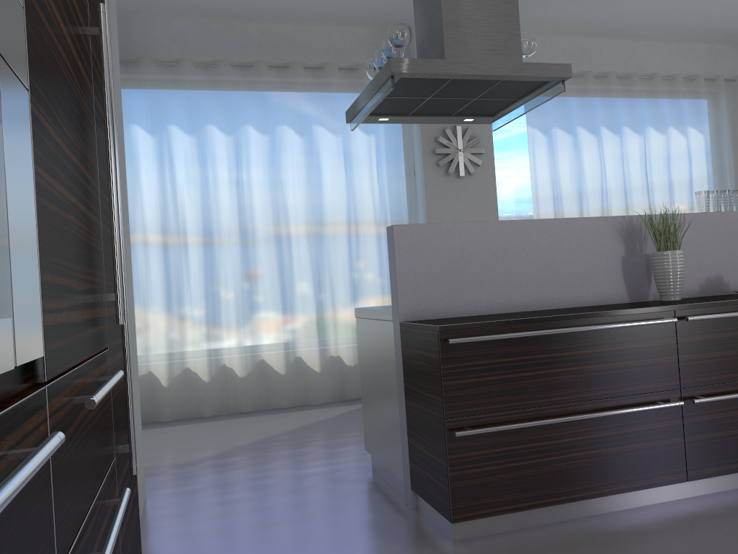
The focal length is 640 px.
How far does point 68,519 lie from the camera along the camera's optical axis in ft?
3.62

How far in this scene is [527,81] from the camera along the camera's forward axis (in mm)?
3354

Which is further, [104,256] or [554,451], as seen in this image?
[554,451]

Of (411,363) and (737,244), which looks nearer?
(411,363)

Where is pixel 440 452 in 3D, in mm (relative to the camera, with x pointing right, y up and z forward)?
(283, -694, 2526)

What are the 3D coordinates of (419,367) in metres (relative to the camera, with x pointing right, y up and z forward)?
(0.21, -0.38, 2.70)

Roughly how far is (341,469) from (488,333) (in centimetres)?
154

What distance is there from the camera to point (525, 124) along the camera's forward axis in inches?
263

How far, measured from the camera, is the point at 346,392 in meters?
5.84

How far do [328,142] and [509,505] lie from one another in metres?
4.10

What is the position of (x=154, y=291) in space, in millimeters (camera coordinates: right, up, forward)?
(-1827, -126, 5446)

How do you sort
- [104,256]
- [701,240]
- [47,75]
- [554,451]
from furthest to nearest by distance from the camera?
[701,240] → [554,451] → [104,256] → [47,75]

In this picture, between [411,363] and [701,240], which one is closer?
[411,363]

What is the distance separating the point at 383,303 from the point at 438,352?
137 inches

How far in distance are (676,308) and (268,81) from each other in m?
4.18

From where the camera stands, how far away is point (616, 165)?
6.71 meters

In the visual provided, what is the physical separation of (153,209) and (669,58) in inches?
225

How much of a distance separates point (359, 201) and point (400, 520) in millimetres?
3663

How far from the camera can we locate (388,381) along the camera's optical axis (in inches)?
124

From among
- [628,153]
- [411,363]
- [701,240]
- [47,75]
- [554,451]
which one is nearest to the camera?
[47,75]

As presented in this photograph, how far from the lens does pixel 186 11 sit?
550 centimetres

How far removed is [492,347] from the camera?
253 cm

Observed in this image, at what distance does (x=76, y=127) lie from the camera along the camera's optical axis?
4.74 ft
